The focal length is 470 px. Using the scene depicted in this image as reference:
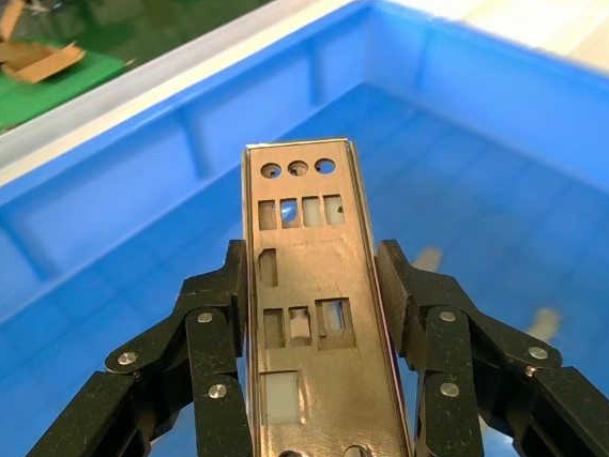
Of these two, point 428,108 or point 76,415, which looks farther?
point 428,108

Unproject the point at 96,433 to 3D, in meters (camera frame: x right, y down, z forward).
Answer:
(-0.038, 0.037, 0.081)

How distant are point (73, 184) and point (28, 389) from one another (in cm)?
10.9

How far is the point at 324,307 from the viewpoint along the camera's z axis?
0.15 meters

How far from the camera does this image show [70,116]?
35.0 cm

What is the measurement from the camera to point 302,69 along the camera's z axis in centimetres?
34.1

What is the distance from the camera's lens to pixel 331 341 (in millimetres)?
146

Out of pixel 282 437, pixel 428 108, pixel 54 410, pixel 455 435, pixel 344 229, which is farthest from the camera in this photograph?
pixel 428 108

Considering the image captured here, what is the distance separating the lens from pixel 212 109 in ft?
0.97

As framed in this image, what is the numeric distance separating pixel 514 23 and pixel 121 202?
0.42 m

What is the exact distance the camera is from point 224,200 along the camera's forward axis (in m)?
0.31

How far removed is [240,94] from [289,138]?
61 mm

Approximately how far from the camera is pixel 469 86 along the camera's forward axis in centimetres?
34.8

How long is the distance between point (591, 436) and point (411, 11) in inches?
13.29

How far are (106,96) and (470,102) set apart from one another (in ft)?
0.92

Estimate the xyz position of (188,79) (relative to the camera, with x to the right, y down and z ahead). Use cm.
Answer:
(-9.6, -12.3, 38.3)

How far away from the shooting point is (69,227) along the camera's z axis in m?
0.26

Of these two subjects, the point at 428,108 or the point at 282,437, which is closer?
the point at 282,437

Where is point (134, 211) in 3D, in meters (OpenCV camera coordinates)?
(-0.106, -0.011, 0.286)

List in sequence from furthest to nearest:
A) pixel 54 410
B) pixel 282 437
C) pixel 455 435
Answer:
pixel 54 410 > pixel 282 437 > pixel 455 435

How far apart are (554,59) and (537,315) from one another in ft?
0.55

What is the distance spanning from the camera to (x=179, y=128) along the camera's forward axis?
0.28m
